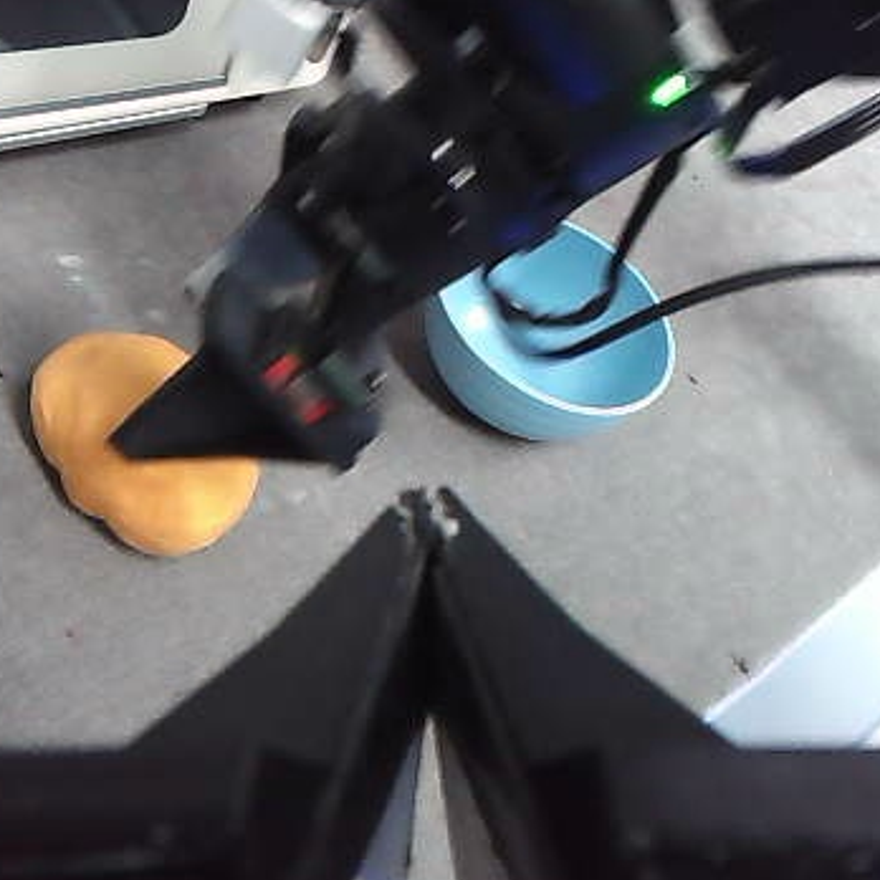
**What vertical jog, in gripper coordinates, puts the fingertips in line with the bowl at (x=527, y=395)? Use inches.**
5.4 down

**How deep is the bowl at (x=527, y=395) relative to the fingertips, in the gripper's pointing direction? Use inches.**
13.1

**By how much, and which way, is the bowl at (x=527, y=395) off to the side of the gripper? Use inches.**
1.6 right

